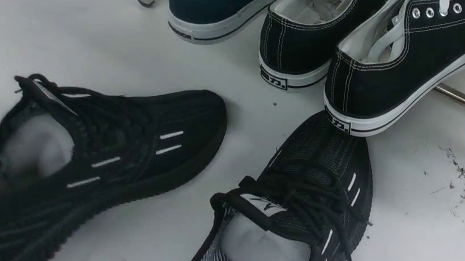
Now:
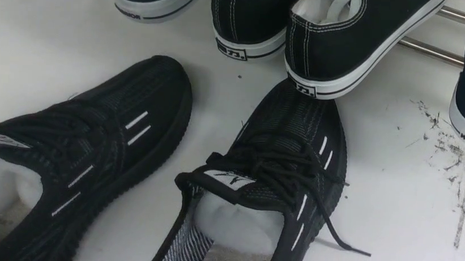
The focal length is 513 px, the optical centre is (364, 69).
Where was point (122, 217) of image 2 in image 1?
[148, 230]
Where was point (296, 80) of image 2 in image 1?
[332, 114]
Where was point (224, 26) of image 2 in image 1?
[270, 55]
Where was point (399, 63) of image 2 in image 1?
[431, 109]
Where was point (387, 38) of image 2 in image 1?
[425, 83]
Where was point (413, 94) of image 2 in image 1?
[442, 141]
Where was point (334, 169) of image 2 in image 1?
[359, 207]
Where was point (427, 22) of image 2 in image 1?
[464, 71]
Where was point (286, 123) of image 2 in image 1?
[318, 155]
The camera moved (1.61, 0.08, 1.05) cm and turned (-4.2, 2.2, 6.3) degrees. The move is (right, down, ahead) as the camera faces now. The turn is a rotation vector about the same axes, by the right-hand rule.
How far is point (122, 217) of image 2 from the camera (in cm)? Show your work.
In image 1: (148, 230)
Lens distortion: small
With the camera's turn undone = (148, 230) rotated by (4.2, -2.2, -6.3) degrees = (146, 215)
Disparity in x = 146 - 122 = 24 px
Pixels from centre = 146 - 364 = -218 px
Depth = (focal length · move right - pixels from centre · move ahead) / disparity = (513 · 1.61 - (-218) · 1.05) / 24 = (825.93 - (-228.9)) / 24 = 1054.83 / 24 = 44.0 cm
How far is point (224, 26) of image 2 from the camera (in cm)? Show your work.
In image 1: (270, 55)
Lens distortion: small
With the camera's turn undone = (270, 55) rotated by (4.2, -2.2, -6.3) degrees = (246, 29)
Disparity in x = 246 - 224 = 22 px
Pixels from centre = 246 - 364 = -118 px
Depth = (focal length · move right - pixels from centre · move ahead) / disparity = (513 · 1.61 - (-118) · 1.05) / 22 = (825.93 - (-123.9)) / 22 = 949.83 / 22 = 43.2 cm
